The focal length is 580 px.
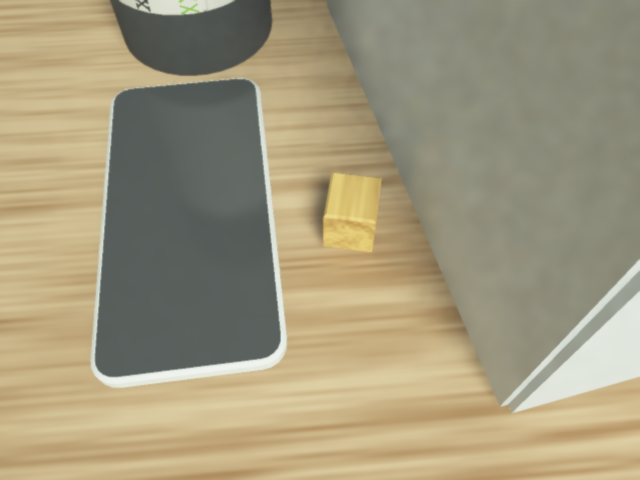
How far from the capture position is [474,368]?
0.767 feet

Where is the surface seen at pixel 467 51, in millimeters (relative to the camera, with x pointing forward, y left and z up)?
(184, -47, 60)

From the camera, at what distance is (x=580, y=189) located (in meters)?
0.142

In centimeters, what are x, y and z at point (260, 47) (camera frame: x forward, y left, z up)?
(33.2, 3.4, 11.0)

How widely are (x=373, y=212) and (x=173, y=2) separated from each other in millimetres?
145

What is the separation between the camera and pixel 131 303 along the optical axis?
0.240 meters

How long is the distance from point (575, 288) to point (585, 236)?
0.017 m

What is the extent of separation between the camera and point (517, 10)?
0.495 ft

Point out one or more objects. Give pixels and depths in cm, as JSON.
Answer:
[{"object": "phone", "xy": [187, 238], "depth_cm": 25.7}]

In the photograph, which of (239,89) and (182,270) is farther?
(239,89)

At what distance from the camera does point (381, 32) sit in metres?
0.263

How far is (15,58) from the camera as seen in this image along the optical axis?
329 mm

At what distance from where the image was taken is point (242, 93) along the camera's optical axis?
30.3cm

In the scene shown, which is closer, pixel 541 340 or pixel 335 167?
pixel 541 340

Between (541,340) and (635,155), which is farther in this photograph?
(541,340)

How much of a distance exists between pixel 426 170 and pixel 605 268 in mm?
115

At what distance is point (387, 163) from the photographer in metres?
0.289

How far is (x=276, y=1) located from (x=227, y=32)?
0.066 meters
